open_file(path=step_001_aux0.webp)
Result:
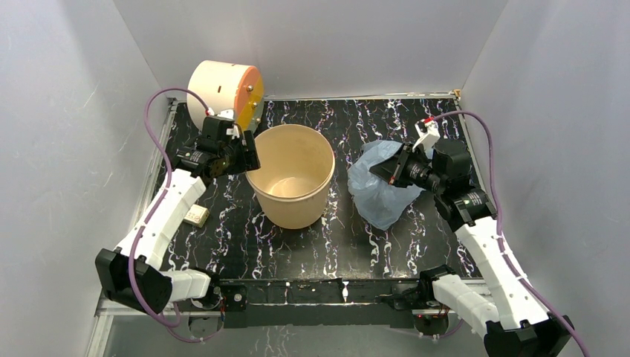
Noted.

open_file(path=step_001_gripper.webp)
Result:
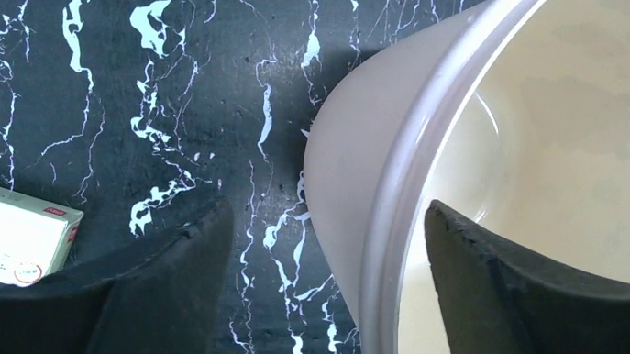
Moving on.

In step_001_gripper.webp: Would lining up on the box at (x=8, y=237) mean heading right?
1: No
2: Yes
1
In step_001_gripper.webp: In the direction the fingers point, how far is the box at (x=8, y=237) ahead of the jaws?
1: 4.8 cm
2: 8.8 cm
1
